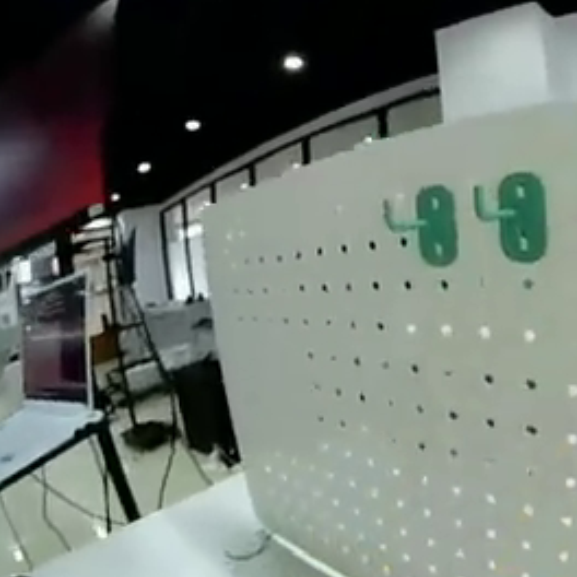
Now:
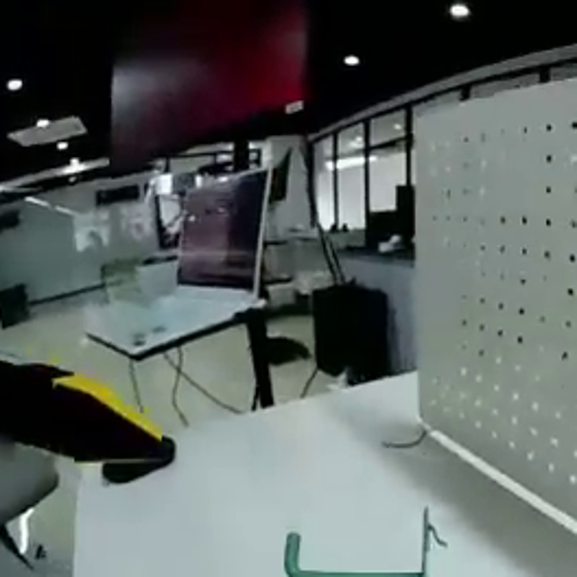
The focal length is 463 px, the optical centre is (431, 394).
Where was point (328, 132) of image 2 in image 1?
[177, 200]
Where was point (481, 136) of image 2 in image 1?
[257, 229]
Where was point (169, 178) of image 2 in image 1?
[28, 264]
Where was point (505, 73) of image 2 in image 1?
[345, 119]
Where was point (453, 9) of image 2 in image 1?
[287, 62]
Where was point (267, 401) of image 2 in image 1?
[131, 508]
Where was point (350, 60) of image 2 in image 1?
[191, 124]
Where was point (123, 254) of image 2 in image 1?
out of view
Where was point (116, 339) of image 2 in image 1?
out of view
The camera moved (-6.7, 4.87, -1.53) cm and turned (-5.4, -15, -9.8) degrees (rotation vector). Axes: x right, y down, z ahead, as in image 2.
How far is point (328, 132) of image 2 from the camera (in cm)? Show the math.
In image 1: (177, 200)
Lens distortion: too large to triangulate
Depth: about 578.9 cm
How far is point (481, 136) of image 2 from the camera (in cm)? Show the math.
In image 1: (257, 229)
Lens distortion: too large to triangulate
Depth: about 36.8 cm
